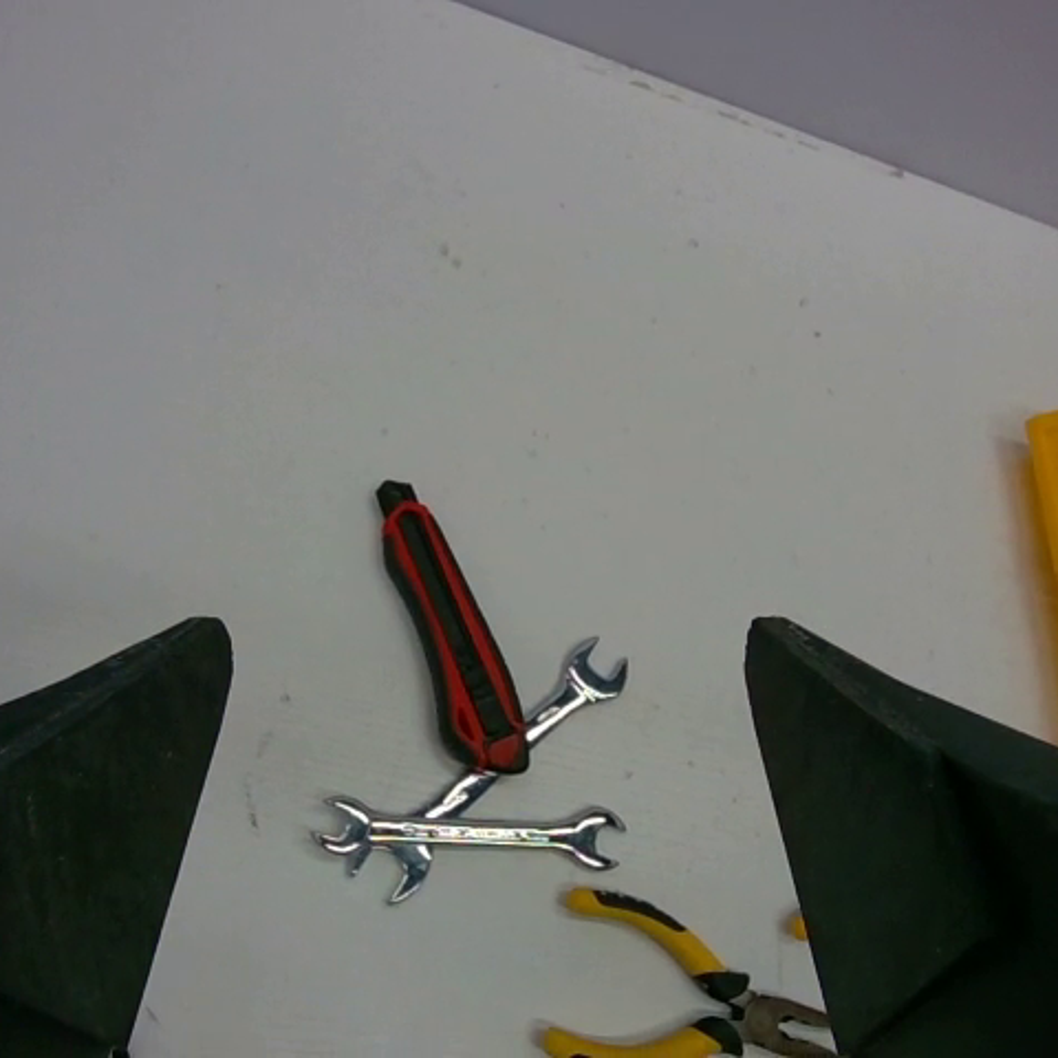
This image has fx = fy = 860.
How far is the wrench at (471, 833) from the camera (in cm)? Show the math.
Physical size: about 11.9 cm
Edges: (345, 827), (596, 839)
Apparent size = sqrt((596 - 345)^2 + (839 - 827)^2) = 251 px
Depth = focal length * physical size / apparent size = 860 * 11.9 / 251 = 40.8 cm
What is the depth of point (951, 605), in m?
0.54
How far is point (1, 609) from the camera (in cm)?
37.5
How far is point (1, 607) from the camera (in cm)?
37.6
